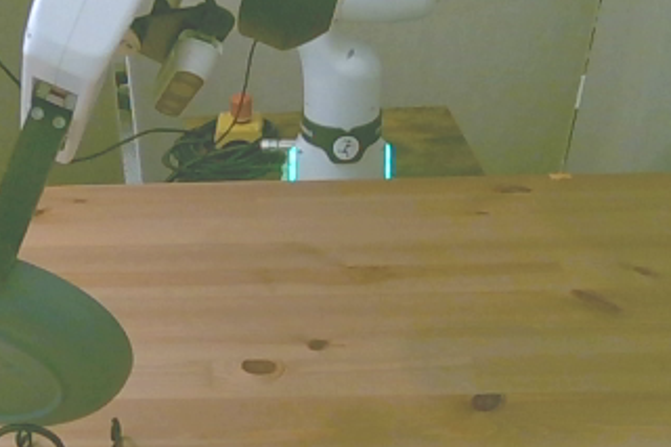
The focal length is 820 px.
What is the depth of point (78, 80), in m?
0.379
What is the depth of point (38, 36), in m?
0.354
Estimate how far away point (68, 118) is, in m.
0.425
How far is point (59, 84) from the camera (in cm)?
41.7
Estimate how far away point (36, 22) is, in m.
0.352
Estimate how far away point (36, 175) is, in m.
0.426
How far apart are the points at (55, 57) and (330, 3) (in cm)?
23.0
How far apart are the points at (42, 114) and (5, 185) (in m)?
0.042
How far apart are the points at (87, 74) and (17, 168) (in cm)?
8.1
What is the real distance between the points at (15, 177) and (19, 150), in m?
0.014
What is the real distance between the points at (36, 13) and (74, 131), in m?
0.118
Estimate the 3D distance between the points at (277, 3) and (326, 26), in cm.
3.9
